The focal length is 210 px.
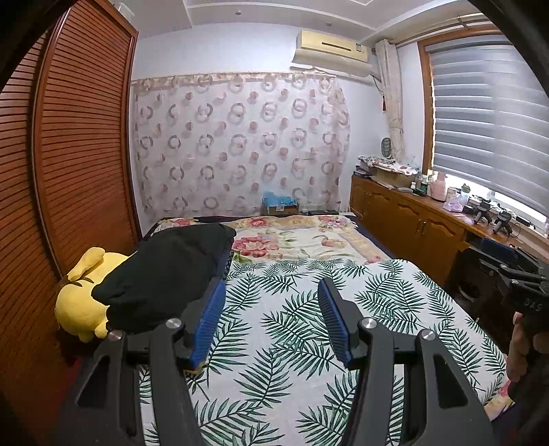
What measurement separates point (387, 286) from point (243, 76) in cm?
209.6

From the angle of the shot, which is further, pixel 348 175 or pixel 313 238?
pixel 348 175

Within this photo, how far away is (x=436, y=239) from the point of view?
116.4 cm

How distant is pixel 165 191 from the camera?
6.355ft

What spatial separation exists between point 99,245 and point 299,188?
1879 mm

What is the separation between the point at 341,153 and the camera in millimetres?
2098

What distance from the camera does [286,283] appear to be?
0.465 meters

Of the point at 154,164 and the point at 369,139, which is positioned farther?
the point at 369,139

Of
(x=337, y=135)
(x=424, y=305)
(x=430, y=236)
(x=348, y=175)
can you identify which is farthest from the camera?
(x=348, y=175)

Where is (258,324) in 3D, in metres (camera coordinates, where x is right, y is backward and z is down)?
(-0.026, -0.352, 0.174)

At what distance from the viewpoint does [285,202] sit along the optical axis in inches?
82.66

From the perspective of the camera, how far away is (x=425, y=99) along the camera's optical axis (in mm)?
1335

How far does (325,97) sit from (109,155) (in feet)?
6.585

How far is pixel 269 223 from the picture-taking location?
1.471 metres

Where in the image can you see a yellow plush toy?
[78,301]

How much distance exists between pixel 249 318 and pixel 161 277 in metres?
0.179

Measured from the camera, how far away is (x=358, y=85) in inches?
72.59

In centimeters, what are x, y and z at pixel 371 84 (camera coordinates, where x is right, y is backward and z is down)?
(116.3, -185.5, -168.6)
